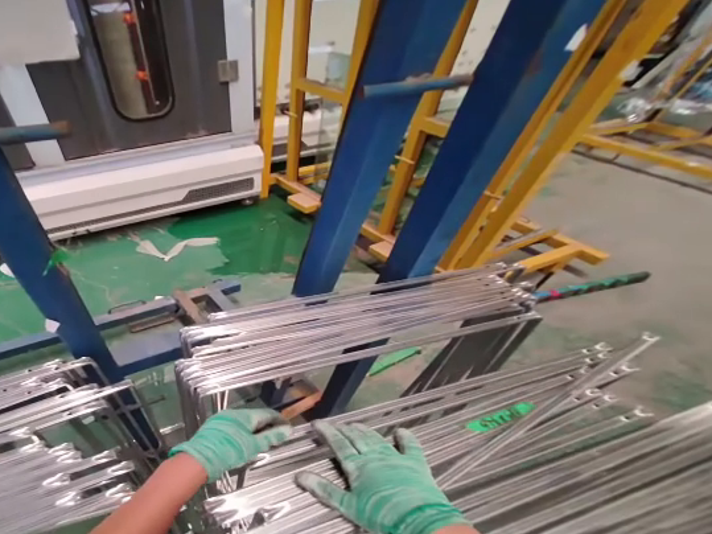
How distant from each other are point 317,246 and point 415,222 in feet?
0.493

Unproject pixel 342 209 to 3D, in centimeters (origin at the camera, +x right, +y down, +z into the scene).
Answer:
(-2.4, -10.0, 62.8)

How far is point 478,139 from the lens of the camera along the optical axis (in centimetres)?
60.7

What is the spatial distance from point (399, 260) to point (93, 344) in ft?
1.703

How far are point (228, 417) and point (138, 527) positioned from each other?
159 mm

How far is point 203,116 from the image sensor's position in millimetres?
2151

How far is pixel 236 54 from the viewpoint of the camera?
6.726 feet

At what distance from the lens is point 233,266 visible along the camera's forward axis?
2.131 meters

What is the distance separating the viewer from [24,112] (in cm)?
145.0

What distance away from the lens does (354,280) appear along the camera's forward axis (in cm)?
193.8

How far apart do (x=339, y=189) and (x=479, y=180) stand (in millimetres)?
176

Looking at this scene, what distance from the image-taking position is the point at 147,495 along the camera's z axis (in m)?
0.292

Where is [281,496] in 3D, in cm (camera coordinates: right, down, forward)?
(-6.6, 30.5, 37.5)

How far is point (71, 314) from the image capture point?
430 mm

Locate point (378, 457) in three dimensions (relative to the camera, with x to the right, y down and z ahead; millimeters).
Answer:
(27, 248, 401)

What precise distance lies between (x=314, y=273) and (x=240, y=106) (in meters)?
1.833

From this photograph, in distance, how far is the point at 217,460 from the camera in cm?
34.6
